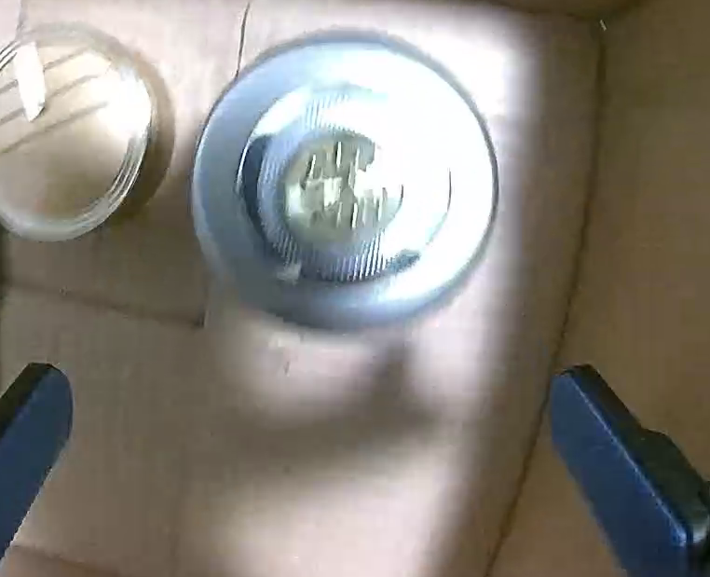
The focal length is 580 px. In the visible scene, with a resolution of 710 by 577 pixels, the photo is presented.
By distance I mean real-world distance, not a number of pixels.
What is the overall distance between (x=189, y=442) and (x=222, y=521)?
3.7cm

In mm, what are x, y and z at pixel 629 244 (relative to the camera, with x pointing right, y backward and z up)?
(80, -154, 10)

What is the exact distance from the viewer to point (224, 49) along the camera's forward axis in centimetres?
17.0

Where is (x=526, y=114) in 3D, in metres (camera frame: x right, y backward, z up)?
(0.058, -0.178, 0.056)

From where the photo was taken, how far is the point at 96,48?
0.472 ft

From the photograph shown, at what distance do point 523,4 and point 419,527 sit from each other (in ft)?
0.632

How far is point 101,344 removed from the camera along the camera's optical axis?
7.51 inches

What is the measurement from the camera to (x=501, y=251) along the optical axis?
188mm

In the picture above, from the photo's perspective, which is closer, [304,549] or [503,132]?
[503,132]

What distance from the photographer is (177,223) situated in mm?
183

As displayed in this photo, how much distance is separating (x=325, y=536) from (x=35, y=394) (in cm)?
14.9

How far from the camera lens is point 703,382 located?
11.2 cm

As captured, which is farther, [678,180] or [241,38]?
[241,38]

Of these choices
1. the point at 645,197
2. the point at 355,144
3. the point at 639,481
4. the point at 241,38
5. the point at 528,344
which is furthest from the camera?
the point at 528,344

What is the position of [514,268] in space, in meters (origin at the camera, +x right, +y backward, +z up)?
(0.054, -0.189, 0.006)

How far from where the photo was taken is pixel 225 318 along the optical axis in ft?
0.625

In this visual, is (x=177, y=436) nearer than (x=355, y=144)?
No

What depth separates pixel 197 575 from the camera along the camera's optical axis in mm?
215

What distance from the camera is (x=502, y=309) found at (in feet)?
0.629

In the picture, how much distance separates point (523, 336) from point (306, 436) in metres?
0.083

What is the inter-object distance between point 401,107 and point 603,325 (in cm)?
9.4

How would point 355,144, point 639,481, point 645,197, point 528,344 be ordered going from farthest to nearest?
point 528,344, point 645,197, point 355,144, point 639,481

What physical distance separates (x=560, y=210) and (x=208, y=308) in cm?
12.3
